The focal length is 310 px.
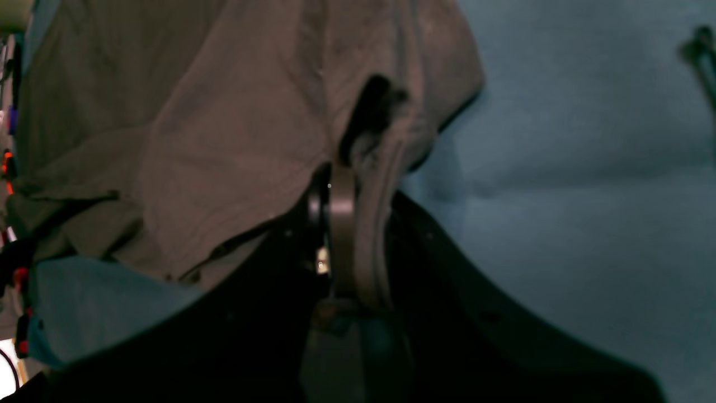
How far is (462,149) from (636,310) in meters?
0.066

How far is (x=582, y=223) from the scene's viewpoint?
87 millimetres

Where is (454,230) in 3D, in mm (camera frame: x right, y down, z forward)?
(33, 10, 106)

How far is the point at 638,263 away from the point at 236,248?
5.82 inches

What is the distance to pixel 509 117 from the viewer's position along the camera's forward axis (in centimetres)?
9.4

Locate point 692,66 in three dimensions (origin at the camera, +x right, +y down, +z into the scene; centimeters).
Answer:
(8.1, -3.3, 7.3)

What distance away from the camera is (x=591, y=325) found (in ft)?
0.290

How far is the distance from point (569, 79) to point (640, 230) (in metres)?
0.045

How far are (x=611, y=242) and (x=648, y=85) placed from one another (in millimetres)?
42

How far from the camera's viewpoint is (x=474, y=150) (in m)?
0.100

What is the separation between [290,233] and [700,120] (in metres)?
0.106

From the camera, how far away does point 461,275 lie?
2.65 inches

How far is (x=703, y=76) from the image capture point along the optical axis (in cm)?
7.2

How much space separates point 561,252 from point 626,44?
58mm

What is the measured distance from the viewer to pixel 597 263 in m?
0.086

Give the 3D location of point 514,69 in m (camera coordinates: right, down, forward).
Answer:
(0.047, -0.040, 0.093)

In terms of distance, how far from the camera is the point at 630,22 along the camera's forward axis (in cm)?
7.8

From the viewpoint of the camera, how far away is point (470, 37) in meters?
0.093
